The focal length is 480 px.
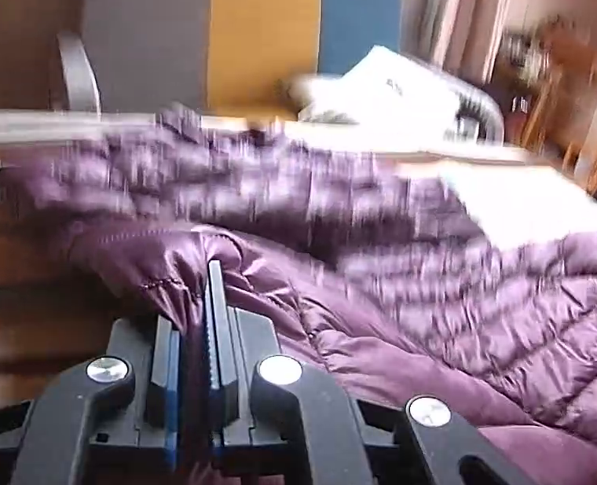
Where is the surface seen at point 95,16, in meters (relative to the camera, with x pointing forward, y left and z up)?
(1.111, 0.533, 0.607)

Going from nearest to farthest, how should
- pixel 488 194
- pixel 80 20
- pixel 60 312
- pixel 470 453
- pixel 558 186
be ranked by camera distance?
pixel 470 453, pixel 60 312, pixel 488 194, pixel 558 186, pixel 80 20

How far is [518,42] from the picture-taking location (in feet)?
7.177

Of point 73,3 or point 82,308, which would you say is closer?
point 82,308

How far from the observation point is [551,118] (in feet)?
5.862

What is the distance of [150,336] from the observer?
96 millimetres

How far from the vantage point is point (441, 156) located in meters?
0.852

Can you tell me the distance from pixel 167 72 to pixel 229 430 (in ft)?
4.431

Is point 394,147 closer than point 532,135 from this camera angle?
Yes

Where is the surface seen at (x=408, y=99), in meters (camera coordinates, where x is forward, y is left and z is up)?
(1.249, -0.311, 0.370)

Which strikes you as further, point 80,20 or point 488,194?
point 80,20

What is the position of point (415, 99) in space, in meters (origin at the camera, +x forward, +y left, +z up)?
(1.263, -0.332, 0.374)

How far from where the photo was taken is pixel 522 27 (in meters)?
2.271

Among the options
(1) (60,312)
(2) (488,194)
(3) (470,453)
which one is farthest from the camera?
(2) (488,194)

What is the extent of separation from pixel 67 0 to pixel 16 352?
144.3 centimetres

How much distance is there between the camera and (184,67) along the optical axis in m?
1.291

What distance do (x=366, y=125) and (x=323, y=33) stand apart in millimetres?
528

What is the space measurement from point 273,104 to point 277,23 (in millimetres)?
255

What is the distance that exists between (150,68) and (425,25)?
1292mm

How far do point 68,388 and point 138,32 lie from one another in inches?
52.20

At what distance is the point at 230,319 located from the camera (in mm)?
103

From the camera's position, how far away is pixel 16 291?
34.2 cm

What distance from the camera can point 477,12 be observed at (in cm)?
183.8
